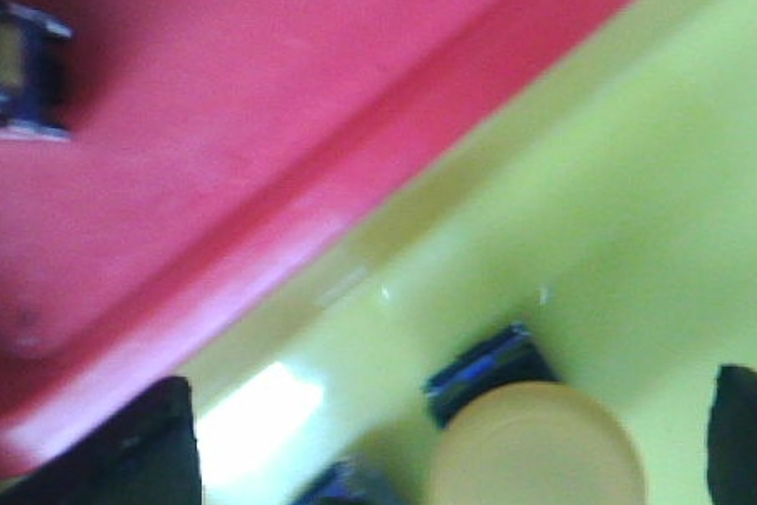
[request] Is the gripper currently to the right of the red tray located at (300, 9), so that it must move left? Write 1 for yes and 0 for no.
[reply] 1
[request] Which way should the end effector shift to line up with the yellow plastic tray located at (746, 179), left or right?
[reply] Right
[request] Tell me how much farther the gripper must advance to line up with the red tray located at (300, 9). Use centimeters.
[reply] Approx. 12.6 centimeters
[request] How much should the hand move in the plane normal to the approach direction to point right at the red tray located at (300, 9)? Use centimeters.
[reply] Left: 4.4 centimeters and up: 4.4 centimeters
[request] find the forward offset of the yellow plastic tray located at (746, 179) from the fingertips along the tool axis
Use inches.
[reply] Approx. 4.3 inches
